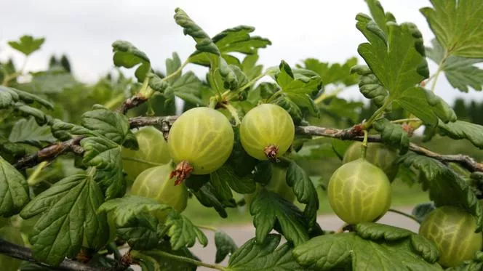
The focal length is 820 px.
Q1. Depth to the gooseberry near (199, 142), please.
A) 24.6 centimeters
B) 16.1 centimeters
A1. A)

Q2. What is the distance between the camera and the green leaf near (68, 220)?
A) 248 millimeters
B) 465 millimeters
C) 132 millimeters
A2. A)

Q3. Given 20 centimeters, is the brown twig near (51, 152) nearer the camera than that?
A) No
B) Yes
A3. A)

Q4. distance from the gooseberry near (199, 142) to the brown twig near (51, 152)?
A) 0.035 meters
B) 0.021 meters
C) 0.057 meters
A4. C)

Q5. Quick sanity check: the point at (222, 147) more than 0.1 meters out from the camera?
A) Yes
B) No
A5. A)

